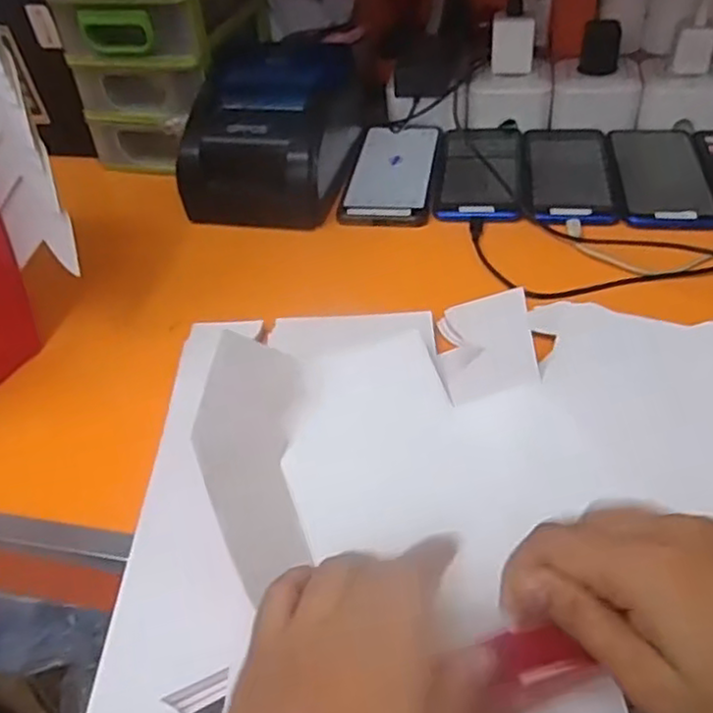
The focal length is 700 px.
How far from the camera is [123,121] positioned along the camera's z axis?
681 millimetres

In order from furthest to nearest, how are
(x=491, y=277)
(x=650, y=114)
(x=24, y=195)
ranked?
(x=650, y=114) > (x=491, y=277) > (x=24, y=195)

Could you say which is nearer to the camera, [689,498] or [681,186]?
[689,498]

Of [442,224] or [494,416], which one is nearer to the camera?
[494,416]

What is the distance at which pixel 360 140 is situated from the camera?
0.691 meters

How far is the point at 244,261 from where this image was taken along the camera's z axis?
57.4cm

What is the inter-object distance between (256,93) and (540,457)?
15.91 inches

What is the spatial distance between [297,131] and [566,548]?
0.442 metres

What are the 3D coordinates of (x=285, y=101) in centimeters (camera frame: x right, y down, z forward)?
(-6.2, -22.0, 60.2)

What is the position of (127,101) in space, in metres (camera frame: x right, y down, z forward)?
(-0.219, -0.243, 0.666)

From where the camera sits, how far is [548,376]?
0.447 m

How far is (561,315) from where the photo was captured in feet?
1.571

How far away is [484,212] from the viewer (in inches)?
23.23

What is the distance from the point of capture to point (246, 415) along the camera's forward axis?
15.45 inches

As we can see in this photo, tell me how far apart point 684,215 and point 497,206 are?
146mm

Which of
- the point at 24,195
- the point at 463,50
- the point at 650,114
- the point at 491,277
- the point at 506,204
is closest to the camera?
the point at 24,195

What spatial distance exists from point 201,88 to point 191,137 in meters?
0.064

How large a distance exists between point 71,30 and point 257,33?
8.22 inches

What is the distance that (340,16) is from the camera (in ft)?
2.560

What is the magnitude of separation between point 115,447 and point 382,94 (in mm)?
466

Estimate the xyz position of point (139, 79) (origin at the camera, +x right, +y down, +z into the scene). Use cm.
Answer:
(-20.2, -25.9, 65.2)

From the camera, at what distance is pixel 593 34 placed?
0.669 m

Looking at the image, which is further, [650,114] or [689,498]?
[650,114]
